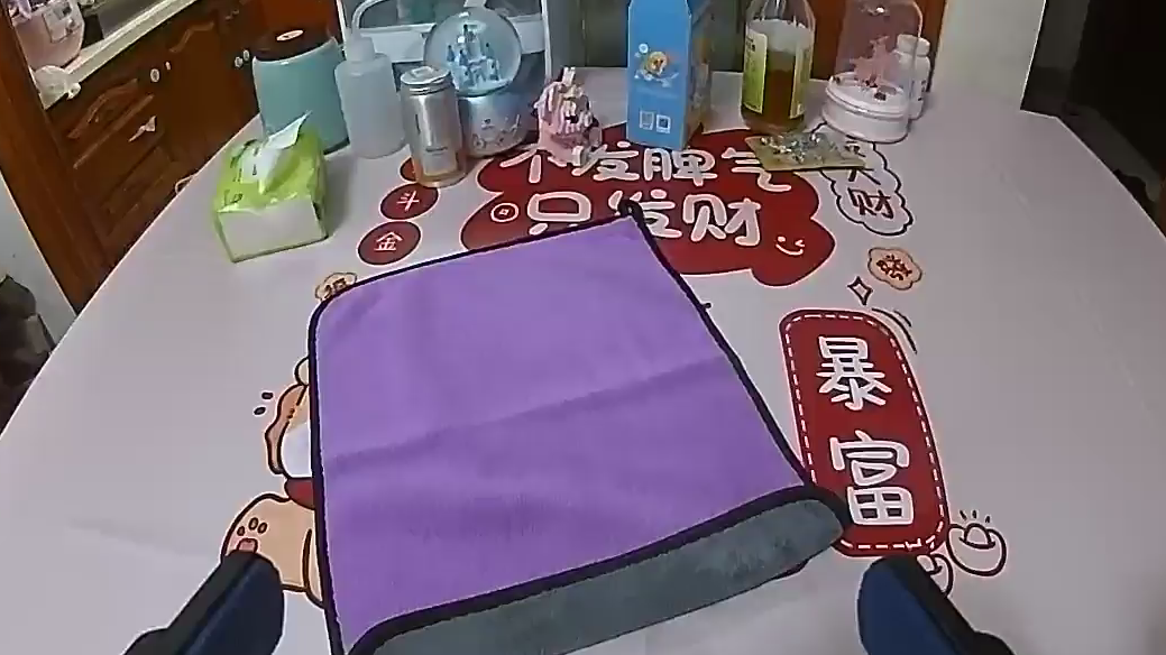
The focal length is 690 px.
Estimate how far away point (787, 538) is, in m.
0.36
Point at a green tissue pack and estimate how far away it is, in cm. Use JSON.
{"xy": [269, 197], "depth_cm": 57.2}
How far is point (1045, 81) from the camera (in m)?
2.68
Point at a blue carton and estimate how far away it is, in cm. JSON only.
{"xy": [668, 63], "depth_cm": 62.4}
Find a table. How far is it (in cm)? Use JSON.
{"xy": [1072, 388], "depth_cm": 44.1}
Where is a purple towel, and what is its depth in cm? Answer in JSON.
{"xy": [533, 433], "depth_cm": 43.9}
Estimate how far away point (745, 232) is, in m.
0.59
